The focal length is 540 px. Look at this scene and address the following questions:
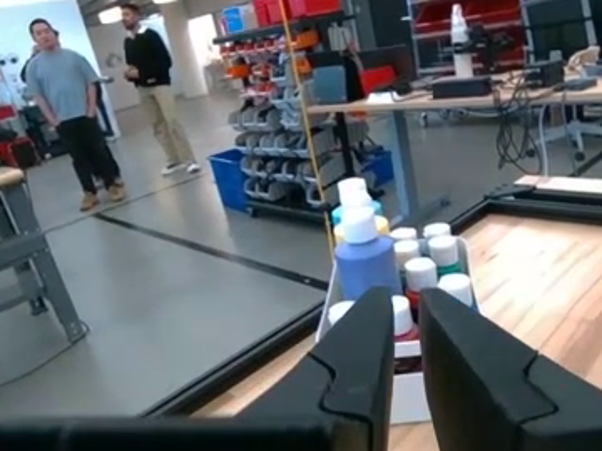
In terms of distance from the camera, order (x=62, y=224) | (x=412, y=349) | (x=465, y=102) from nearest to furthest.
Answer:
1. (x=412, y=349)
2. (x=465, y=102)
3. (x=62, y=224)

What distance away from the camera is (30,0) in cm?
509.8

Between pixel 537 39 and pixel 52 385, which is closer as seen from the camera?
pixel 52 385

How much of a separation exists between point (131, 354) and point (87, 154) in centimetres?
251.8

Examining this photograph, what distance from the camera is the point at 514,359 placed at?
0.070m

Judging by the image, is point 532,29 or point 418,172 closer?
point 532,29

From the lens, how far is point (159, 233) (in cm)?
405.1

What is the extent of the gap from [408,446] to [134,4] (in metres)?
5.280

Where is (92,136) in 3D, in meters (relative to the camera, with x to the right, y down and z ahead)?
(-1.637, -0.712, 4.476)

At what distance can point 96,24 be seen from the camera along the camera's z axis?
5253mm

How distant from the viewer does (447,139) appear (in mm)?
4714

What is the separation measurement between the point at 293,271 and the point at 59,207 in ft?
10.152

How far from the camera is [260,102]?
3.542m

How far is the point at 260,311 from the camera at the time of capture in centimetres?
256.1

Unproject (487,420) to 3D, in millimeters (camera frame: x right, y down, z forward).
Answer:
(23, 24, 65)

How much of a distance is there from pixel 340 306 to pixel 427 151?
13.934 ft

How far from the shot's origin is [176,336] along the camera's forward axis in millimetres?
2508

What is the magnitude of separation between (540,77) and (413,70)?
945 millimetres

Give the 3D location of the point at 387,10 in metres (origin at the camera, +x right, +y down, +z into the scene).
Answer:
(0.850, -2.106, 5.221)

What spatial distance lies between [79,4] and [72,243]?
240.8cm

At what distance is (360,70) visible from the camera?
111.32 inches

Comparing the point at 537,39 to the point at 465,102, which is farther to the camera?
the point at 537,39

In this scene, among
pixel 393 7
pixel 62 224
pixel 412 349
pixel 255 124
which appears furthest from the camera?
pixel 393 7
